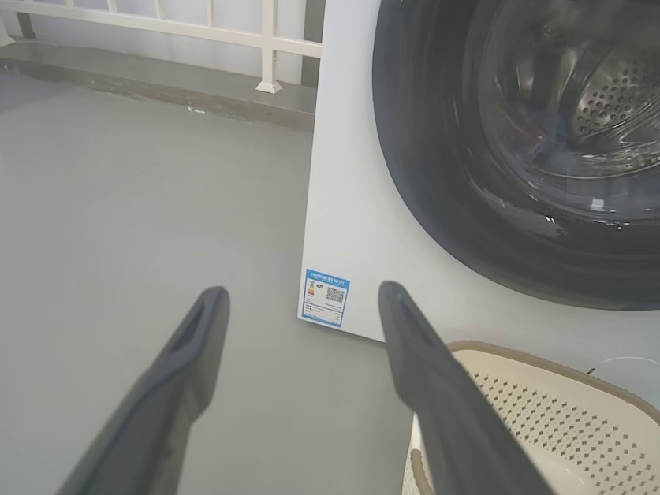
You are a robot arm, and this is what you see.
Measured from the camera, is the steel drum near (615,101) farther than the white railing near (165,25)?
No.
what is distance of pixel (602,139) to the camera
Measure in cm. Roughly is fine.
Approx. 37 cm.
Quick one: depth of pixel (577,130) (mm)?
Approx. 371 mm.
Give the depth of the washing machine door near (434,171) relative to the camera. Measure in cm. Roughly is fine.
Approx. 38 cm.
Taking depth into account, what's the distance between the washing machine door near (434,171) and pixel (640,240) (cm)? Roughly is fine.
Approx. 21 cm.
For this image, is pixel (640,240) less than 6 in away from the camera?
No.
